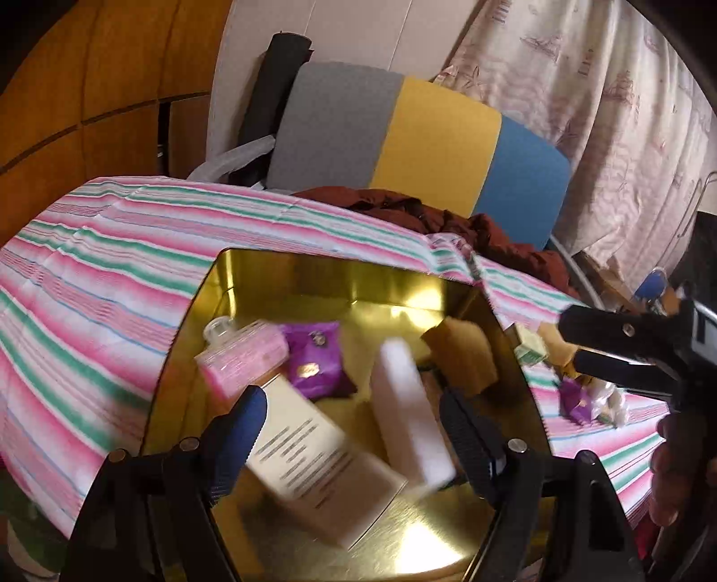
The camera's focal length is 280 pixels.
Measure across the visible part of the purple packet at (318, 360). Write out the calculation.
True size ~ 6.2 cm
Endpoints: (314, 322), (322, 398)
Size in pixels = sqrt((322 - 314)**2 + (398 - 322)**2) = 76 px
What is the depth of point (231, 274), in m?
0.255
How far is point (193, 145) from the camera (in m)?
0.974
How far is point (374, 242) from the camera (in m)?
0.401
